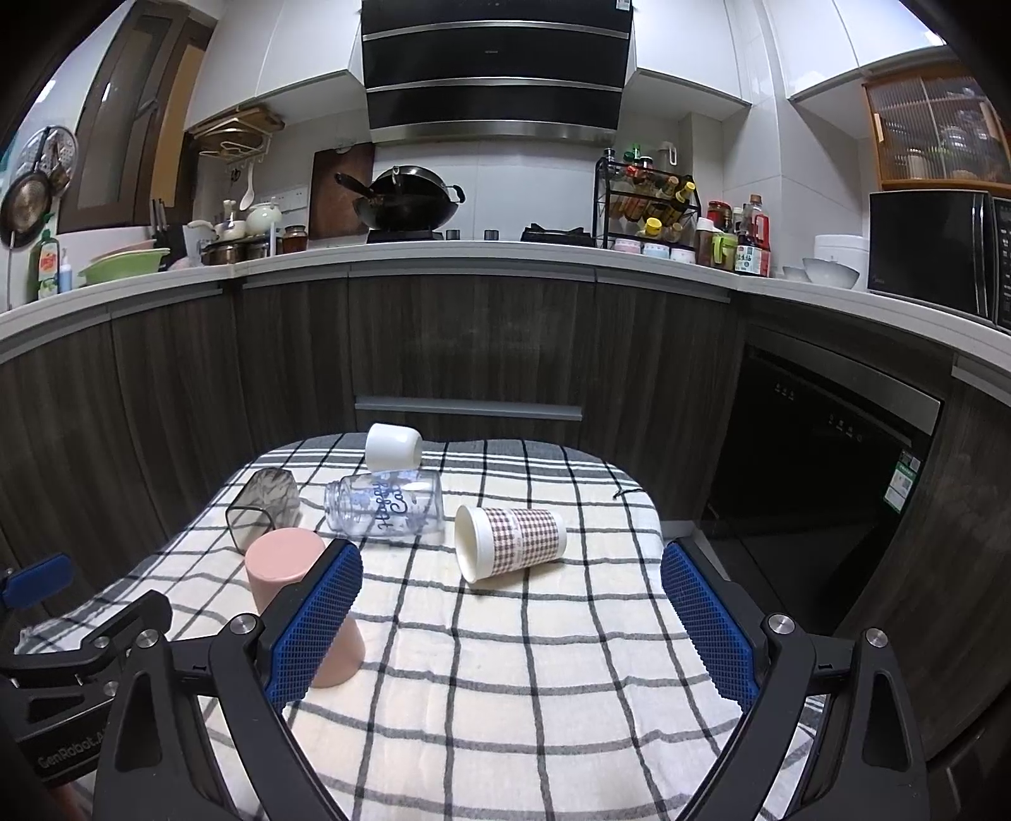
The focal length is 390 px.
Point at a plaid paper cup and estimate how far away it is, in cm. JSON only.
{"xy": [496, 540], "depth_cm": 32.7}
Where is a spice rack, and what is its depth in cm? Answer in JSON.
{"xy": [612, 186], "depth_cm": 105.6}
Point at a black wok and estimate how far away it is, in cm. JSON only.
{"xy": [384, 212], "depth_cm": 94.5}
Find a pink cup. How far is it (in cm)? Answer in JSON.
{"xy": [278, 557], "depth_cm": 20.7}
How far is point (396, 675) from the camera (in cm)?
24.3
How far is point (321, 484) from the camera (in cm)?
48.3
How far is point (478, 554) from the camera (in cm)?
31.6
